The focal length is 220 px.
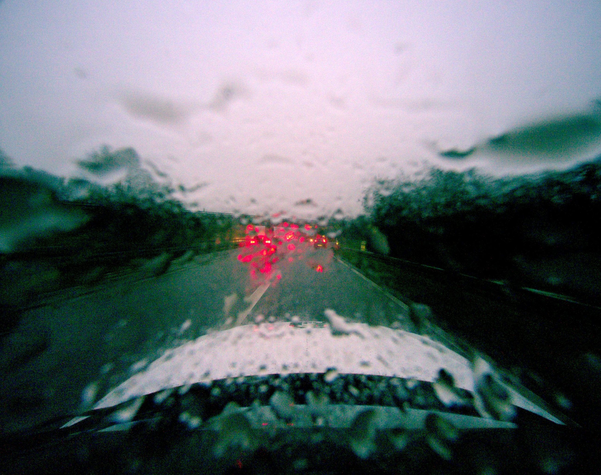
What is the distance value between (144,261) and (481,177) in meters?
19.4

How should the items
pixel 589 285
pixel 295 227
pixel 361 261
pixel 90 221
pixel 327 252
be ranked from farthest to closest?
pixel 295 227 > pixel 327 252 > pixel 90 221 > pixel 361 261 > pixel 589 285

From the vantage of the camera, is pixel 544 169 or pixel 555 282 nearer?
pixel 555 282

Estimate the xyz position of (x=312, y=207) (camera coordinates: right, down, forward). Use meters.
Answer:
(2.67, -9.41, 74.73)

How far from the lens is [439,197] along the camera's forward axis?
81.5 feet

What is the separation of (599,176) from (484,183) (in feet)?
139

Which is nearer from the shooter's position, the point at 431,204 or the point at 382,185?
the point at 431,204

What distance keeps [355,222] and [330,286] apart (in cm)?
666

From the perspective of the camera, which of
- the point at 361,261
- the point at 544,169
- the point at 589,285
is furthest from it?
the point at 544,169

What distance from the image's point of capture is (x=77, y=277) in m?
8.74

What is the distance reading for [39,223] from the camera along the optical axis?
1405 inches

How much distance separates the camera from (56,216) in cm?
3826

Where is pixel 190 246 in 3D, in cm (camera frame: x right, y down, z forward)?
(-1007, 87, 1984)

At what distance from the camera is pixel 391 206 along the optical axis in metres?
24.5

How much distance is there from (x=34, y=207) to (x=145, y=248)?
138 ft

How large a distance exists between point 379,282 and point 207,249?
18803 mm

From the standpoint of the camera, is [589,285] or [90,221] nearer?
[589,285]

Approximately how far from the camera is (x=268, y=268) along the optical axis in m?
17.4

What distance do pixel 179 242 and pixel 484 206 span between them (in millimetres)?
20780

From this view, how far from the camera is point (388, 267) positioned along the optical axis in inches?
414

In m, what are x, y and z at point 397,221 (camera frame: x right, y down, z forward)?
(10.25, -1.57, 24.96)

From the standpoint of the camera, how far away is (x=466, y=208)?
12.5m

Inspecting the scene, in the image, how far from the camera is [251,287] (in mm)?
6633
